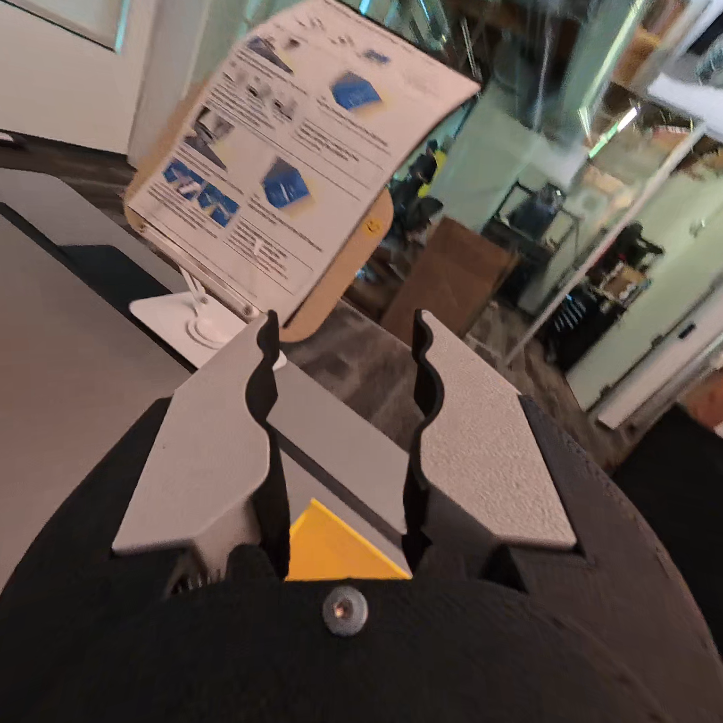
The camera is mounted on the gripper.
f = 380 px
**Question:** Of point x=37, y=98 and point x=291, y=182, which one is farther from the camera? Answer in JSON.
**Answer:** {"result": "point x=37, y=98"}

**Question:** What's the distance to point x=214, y=55 from the camera position, in cm? Round it. Answer in JSON.
**Answer:** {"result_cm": 292}

**Question:** Of point x=437, y=594 and point x=375, y=180, which has the smaller depth? Answer in JSON.
**Answer:** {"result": "point x=437, y=594"}

**Question:** Point x=555, y=475 is how far from the camera, in cm? Round it. Answer in JSON.
**Answer:** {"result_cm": 7}

